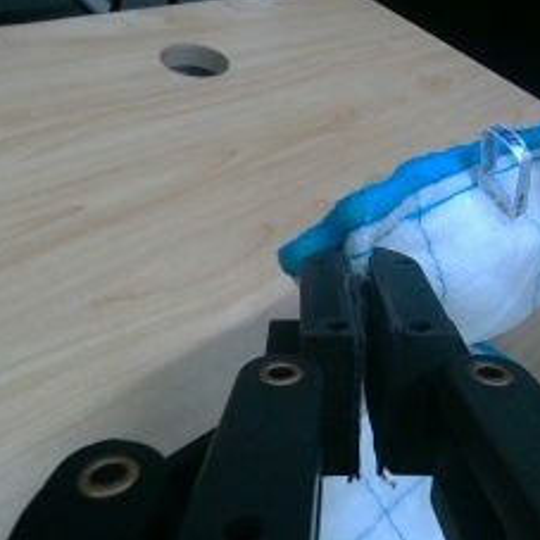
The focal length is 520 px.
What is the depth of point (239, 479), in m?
0.054
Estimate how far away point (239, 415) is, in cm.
6.3
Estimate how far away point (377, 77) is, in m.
0.419
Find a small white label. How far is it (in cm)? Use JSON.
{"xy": [500, 136], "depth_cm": 12.7}
